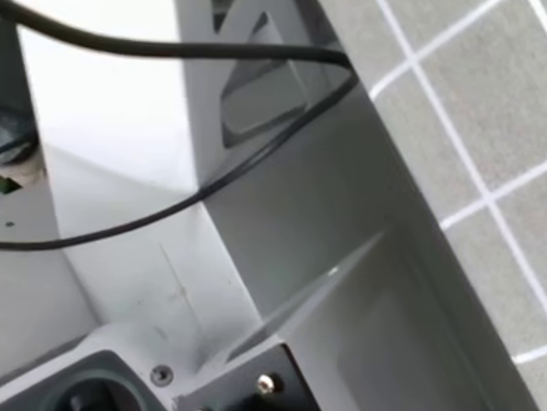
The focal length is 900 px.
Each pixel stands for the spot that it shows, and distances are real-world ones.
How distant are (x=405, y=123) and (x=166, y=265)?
10.16 inches

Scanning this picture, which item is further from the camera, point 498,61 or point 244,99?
point 244,99

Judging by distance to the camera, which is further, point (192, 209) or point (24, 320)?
point (24, 320)

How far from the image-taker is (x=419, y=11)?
0.289m

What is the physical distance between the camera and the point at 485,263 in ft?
0.955

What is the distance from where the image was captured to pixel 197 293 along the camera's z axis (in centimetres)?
51.6

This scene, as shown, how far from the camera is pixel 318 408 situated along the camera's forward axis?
0.334m

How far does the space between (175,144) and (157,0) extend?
0.286ft

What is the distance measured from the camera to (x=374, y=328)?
0.444 metres

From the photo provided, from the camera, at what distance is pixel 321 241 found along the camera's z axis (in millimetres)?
534

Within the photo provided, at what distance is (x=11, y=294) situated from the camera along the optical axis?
0.580m

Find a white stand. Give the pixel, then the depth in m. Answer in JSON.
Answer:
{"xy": [98, 85], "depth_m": 0.480}

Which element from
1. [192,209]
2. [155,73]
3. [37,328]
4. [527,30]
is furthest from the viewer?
[37,328]

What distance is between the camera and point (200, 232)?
1.656 feet

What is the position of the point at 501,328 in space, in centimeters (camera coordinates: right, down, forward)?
(7.5, 4.0, 29.3)

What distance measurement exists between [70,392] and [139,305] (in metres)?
0.093

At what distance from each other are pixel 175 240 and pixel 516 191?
0.274m

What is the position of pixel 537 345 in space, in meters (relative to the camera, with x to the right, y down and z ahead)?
(0.084, 0.045, 0.285)
